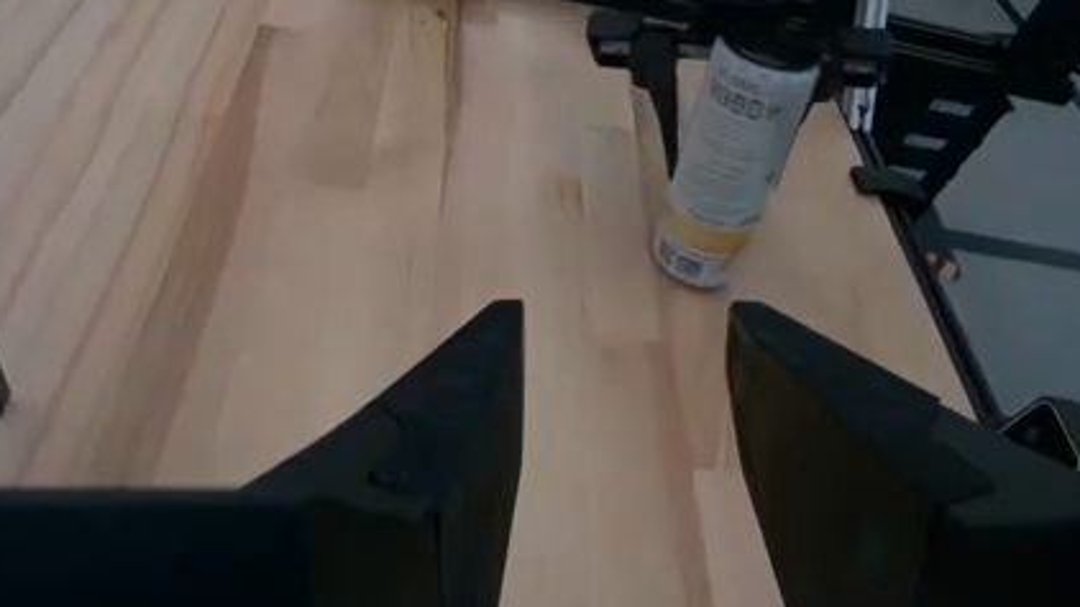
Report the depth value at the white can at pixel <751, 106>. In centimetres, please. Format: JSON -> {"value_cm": 45.4}
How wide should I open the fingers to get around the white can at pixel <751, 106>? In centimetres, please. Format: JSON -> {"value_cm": 5.7}
